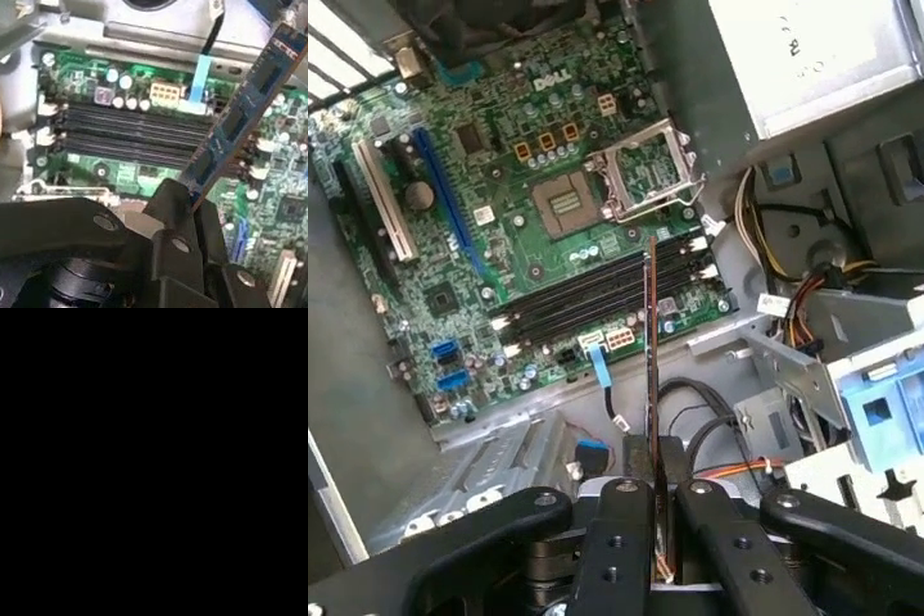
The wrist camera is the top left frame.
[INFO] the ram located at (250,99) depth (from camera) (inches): 6
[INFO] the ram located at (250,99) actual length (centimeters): 5
